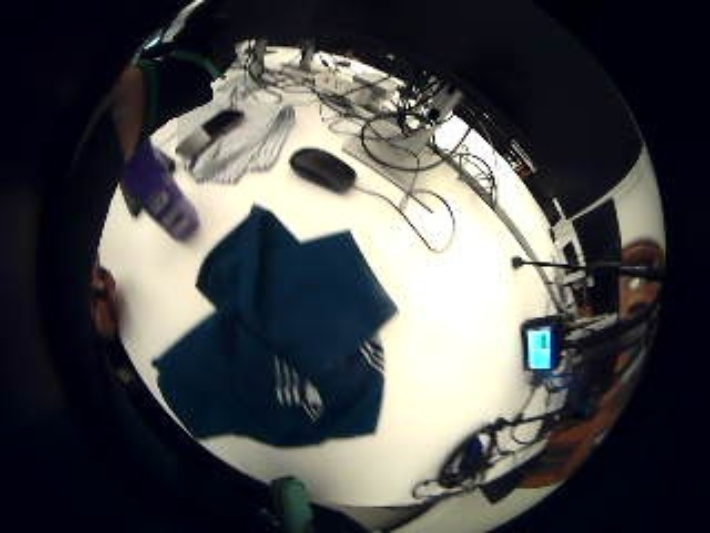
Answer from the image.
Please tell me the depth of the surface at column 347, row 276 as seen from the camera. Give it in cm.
18.6
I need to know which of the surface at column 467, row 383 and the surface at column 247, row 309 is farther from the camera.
surface at column 467, row 383
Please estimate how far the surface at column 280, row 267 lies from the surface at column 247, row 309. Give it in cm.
5.5
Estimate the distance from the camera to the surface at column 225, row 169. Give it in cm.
20.0
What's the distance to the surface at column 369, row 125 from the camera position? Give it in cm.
32.6
